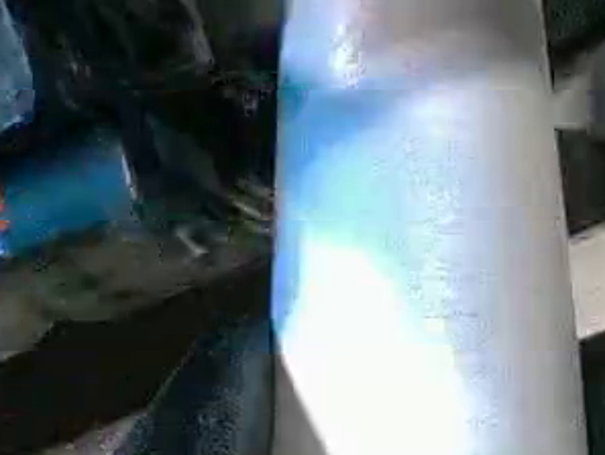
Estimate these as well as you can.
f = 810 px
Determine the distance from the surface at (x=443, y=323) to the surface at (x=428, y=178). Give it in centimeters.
approx. 1.7 centimeters
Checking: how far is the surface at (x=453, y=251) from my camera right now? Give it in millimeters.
approx. 88 millimeters
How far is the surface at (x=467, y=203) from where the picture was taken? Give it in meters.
approx. 0.090 meters
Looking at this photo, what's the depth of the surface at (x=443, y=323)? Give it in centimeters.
approx. 8.5 centimeters
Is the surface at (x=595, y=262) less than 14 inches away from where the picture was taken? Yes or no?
no
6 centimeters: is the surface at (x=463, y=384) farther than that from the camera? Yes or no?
yes
